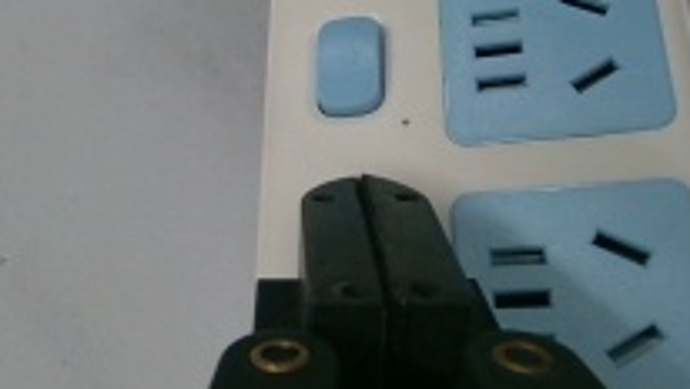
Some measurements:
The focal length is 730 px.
Give me the depth of the surface at [684, 78].
=> Roughly 11.4 cm
Tell which is farther away: the surface at [447, 202] or the surface at [182, 155].
=> The surface at [182, 155]
Give the depth of the surface at [524, 122] relative to the camera.
=> Roughly 11.6 cm
